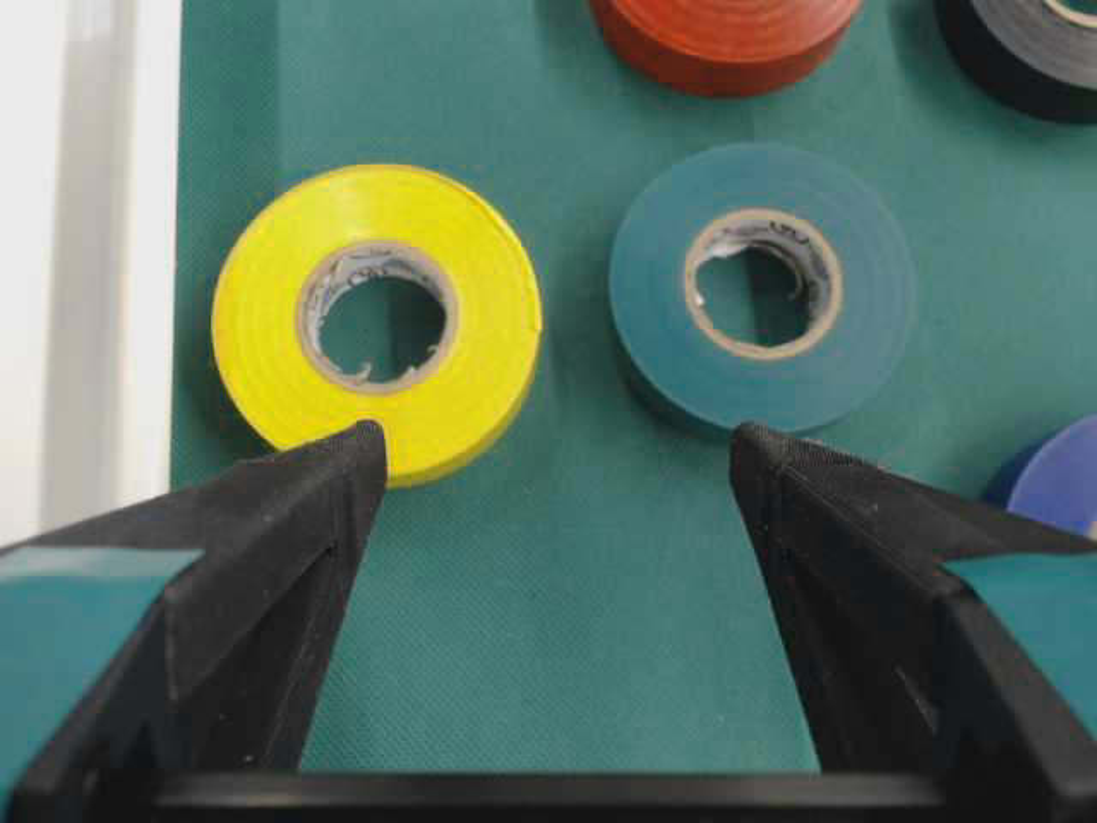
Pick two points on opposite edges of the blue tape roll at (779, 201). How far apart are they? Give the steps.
Physical size ≈ 7.0 cm
Edges: (611, 288), (914, 288)
Apparent size = 914 − 611 = 303 px
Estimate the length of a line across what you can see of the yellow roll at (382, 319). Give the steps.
Physical size ≈ 7.4 cm
Edges: (225, 267), (534, 369)
Apparent size = √((534 − 225)² + (369 − 267)²) = 325 px
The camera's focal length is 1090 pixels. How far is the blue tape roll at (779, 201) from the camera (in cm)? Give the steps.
Depth = focal length × physical size ÷ apparent size = 1090 × 7.0 ÷ 303 = 25.2 cm
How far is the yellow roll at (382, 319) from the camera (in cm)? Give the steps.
Depth = focal length × physical size ÷ apparent size = 1090 × 7.4 ÷ 325 = 24.8 cm
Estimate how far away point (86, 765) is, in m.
0.087
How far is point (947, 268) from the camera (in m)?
0.270
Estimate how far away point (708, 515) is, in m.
0.254
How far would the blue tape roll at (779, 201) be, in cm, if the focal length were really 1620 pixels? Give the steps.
Depth = focal length × physical size ÷ apparent size = 1620 × 7.0 ÷ 303 = 37.4 cm
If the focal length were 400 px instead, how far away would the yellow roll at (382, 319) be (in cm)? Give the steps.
Depth = focal length × physical size ÷ apparent size = 400 × 7.4 ÷ 325 = 9.1 cm
